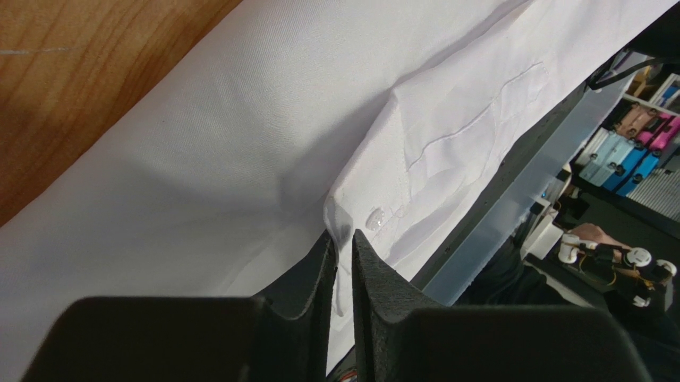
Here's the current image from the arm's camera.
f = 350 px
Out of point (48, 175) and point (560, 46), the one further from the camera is point (560, 46).
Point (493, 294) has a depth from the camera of 105.5 centimetres.
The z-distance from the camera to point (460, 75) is 17.9 centimetres.
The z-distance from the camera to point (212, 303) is 3.3 centimetres.
